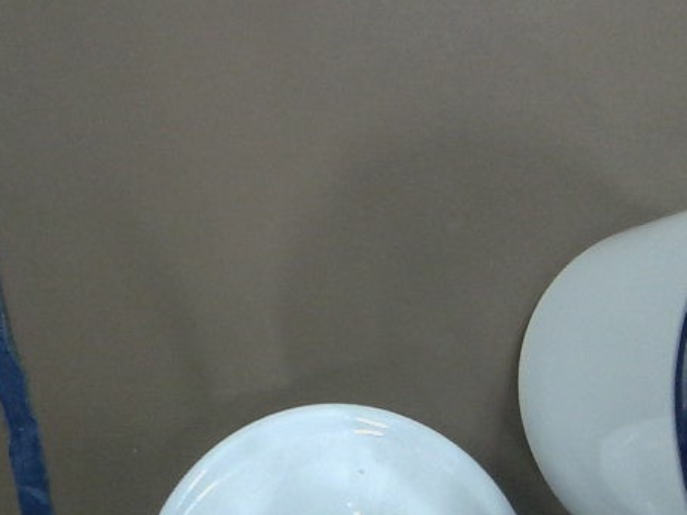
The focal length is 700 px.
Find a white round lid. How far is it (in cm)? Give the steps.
Position in the image: (329, 497)
Edge pixels: (170, 497), (504, 497)
Size in pixels = 504 - 170 = 334 px
Actual size ≈ 9.2 cm
Depth = focal length · actual size / size in pixels = 700 · 9.2 / 334 = 19.3 cm
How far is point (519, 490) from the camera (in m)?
0.20
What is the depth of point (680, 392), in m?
0.11
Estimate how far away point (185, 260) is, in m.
0.21
